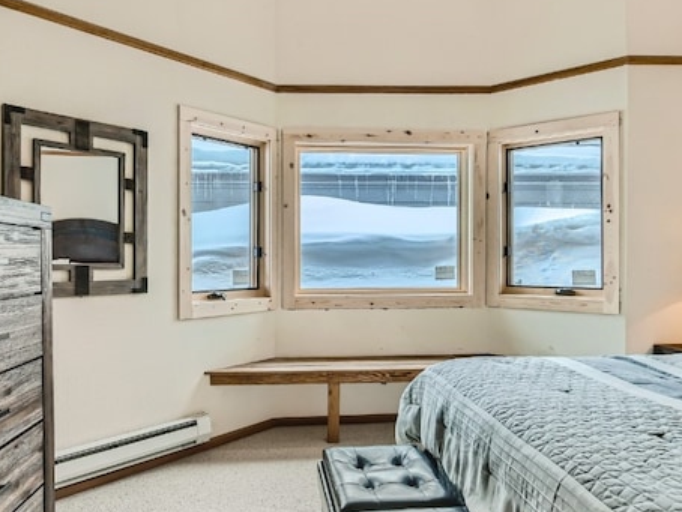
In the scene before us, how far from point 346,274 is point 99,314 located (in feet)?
6.10

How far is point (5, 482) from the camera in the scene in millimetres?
1788

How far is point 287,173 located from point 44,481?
257 centimetres

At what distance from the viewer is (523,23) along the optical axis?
13.4 ft

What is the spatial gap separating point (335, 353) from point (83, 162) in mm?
2183

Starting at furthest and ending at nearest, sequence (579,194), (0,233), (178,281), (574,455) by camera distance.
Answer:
(579,194)
(178,281)
(0,233)
(574,455)

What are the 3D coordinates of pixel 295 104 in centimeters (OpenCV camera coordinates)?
(-34, -110, 407)

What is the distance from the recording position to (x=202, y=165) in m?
3.70

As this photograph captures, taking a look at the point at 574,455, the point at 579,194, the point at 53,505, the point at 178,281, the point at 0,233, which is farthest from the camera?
the point at 579,194

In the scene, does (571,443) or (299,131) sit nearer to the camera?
(571,443)

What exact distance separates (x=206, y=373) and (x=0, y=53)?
2118mm

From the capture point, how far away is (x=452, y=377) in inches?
86.0

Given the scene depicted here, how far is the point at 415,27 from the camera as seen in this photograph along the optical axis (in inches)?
164

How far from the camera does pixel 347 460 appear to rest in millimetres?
2162

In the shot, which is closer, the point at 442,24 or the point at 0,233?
the point at 0,233

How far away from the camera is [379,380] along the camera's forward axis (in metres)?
3.68

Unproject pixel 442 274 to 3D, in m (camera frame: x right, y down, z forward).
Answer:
(0.76, 0.14, 4.32)

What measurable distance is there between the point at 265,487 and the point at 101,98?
90.5 inches

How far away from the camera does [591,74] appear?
12.5 ft

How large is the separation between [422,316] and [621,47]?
2168 millimetres

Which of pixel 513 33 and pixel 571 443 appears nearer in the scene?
pixel 571 443

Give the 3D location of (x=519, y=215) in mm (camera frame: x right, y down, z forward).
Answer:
(1293, -295, 4211)

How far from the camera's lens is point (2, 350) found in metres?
1.78
